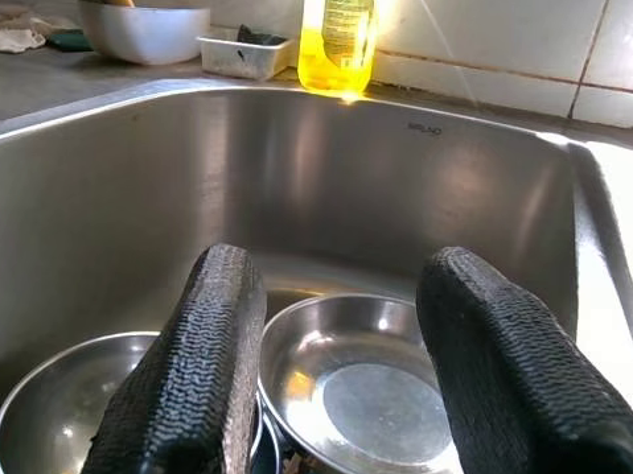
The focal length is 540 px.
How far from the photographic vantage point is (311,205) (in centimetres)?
52.8

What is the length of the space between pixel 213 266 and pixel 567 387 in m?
0.052

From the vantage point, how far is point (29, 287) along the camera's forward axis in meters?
0.350

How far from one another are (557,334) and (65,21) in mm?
718

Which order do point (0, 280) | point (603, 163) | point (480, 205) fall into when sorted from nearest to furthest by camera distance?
point (0, 280)
point (603, 163)
point (480, 205)

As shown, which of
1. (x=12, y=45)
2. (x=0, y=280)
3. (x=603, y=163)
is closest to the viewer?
(x=0, y=280)

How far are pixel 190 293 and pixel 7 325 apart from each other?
32.1cm

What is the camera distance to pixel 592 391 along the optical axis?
0.204ft

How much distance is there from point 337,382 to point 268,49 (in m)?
0.304

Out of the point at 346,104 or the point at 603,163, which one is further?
the point at 346,104

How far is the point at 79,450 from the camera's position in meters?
0.322

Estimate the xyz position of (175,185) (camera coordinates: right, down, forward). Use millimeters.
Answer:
(-123, -45, 461)

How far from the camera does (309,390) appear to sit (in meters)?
0.396

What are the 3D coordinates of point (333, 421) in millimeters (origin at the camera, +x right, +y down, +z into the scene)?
(12, 129, 380)

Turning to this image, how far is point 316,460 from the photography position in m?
0.304

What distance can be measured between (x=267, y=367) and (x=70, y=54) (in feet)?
1.303

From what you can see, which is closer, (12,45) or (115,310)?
(115,310)

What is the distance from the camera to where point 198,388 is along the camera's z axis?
6.1cm

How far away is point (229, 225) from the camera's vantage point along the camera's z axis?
511mm

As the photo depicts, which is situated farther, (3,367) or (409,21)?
(409,21)

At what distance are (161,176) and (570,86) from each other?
0.376m

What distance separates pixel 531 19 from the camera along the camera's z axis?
0.483 m

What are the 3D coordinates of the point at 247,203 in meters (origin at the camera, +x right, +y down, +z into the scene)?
(-0.066, -0.032, 0.512)
